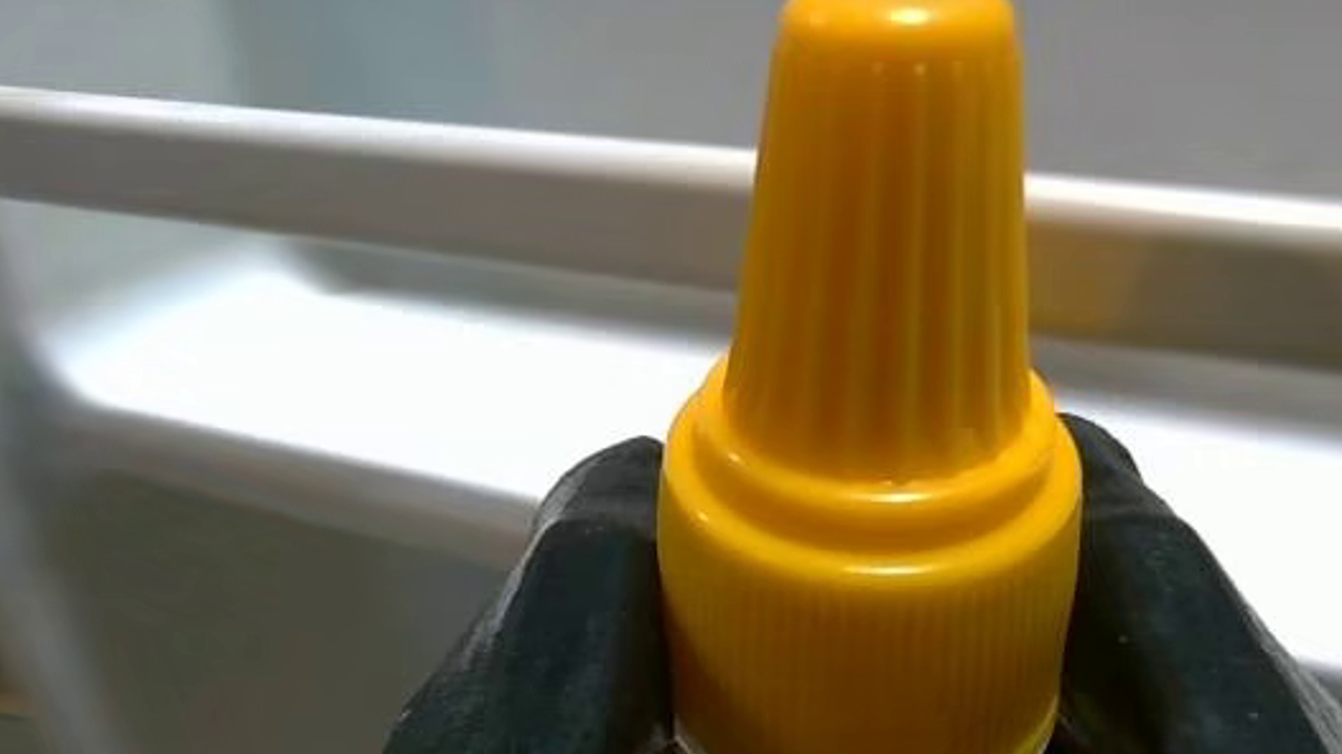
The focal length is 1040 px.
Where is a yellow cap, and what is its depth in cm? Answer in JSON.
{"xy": [867, 531], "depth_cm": 5.9}
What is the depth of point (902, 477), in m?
0.060
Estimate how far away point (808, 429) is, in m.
0.061
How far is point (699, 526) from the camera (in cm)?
6.4
